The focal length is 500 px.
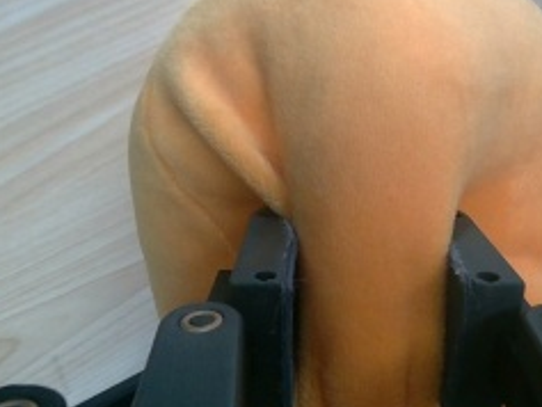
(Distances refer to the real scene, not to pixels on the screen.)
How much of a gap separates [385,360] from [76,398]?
0.417 feet

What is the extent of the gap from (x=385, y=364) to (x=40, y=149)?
0.624ft

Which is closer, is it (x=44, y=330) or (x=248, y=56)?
(x=248, y=56)

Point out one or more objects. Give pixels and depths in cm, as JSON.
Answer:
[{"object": "orange plush toy", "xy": [373, 124], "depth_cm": 8.1}]

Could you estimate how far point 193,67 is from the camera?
9.3 cm

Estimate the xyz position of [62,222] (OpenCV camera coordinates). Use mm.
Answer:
(-82, 8, 203)

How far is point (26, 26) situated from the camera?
262mm

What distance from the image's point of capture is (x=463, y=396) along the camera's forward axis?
0.077m

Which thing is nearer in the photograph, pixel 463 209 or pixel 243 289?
pixel 243 289

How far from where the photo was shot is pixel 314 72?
0.083 meters

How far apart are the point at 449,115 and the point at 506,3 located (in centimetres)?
3.4

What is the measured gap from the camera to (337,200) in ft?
0.273

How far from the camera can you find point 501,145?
93 millimetres

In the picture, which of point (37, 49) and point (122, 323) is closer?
point (122, 323)

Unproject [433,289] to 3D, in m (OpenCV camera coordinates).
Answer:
(0.028, 0.015, 0.083)

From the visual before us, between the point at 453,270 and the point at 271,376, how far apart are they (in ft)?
0.112

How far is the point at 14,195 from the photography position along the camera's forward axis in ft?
0.694

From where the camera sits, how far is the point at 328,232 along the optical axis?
0.277ft
